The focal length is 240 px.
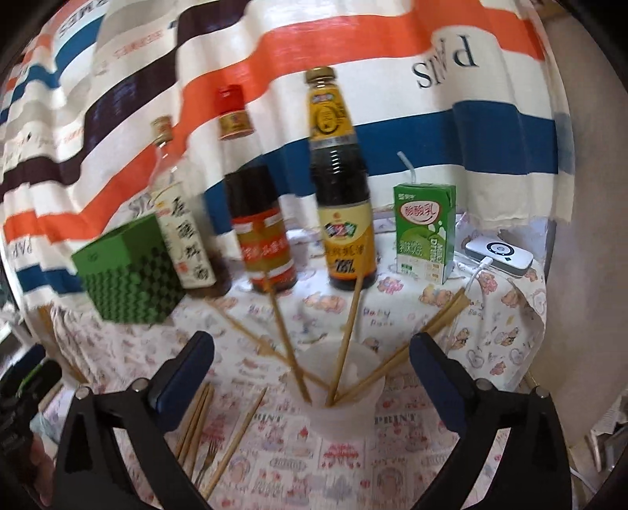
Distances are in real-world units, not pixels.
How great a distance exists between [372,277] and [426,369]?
18.3 centimetres

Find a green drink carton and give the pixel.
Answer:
(426,232)

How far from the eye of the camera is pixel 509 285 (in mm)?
220

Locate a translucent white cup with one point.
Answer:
(340,392)

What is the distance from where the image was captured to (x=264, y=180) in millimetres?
247

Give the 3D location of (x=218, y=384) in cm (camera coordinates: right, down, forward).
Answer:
(-15.5, 19.7, 33.8)

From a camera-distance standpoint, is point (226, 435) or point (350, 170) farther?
point (226, 435)

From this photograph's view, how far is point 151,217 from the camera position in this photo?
10.48 inches

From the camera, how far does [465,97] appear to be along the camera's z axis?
133 mm

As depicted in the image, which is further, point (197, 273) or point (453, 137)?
point (197, 273)

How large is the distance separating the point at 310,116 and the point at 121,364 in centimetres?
56.3

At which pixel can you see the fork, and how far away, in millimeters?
(208, 455), 214 millimeters

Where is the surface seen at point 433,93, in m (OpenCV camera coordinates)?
(0.136, -0.193, 0.195)

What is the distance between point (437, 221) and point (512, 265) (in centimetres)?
12.0

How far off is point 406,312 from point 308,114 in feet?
0.767

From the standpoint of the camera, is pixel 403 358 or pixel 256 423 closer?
pixel 403 358

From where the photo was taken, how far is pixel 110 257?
0.744 ft

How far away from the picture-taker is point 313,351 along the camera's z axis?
27.0 cm

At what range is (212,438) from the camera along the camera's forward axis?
243 millimetres

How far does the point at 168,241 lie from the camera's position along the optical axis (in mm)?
273
